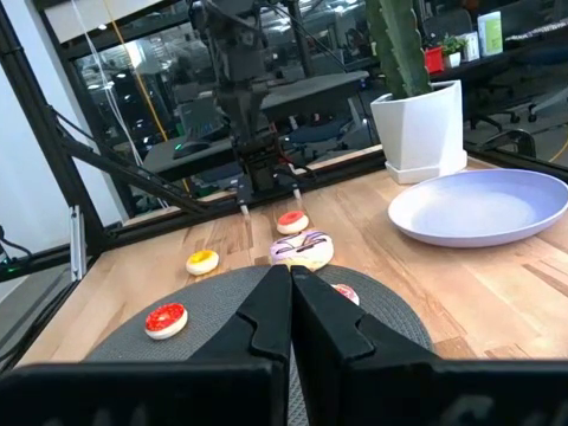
What's the minimum gripper opening that fits around the donut at pixel 167,318 (meters)? Answer in a sentence.
Answer:
I'd estimate 0.050 m.
